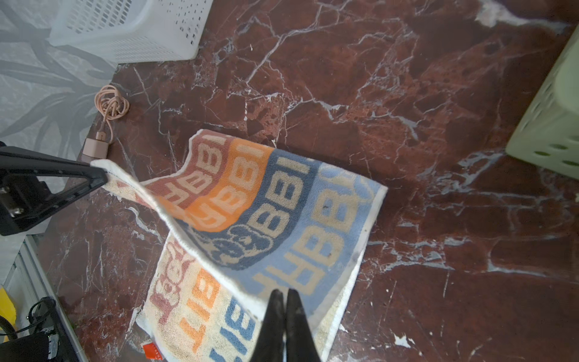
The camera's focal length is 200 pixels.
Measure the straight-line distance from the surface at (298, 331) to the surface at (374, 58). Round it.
Approx. 26 cm.
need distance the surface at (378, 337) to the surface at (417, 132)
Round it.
Approx. 18 cm.
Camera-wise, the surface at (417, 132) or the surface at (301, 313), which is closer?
The surface at (301, 313).
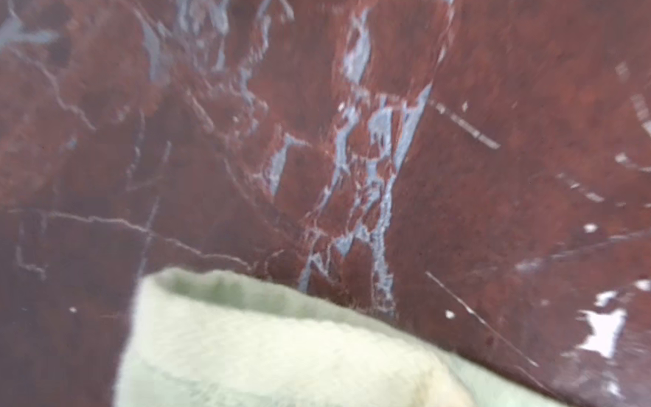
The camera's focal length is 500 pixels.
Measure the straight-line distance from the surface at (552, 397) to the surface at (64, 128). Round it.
Approx. 15 cm.
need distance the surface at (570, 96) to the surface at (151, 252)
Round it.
Approx. 12 cm.
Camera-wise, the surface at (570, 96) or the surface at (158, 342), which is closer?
The surface at (570, 96).
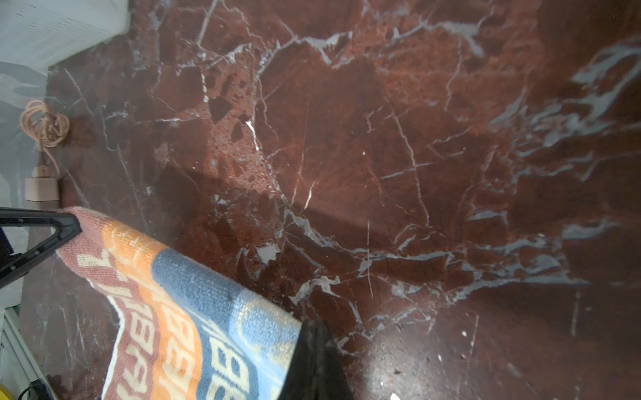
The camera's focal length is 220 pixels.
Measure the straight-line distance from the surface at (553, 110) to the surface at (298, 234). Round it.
Approx. 15 cm.
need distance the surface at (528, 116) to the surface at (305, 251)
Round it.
Approx. 14 cm.
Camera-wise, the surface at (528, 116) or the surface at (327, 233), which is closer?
The surface at (528, 116).
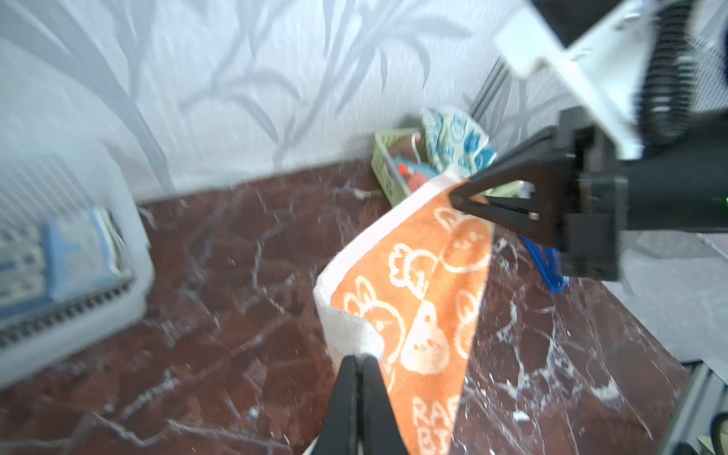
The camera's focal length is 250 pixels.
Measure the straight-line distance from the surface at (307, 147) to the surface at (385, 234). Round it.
Approx. 43 cm.
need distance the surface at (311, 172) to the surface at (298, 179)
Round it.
Approx. 4 cm.
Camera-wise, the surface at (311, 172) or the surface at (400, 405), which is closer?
The surface at (400, 405).
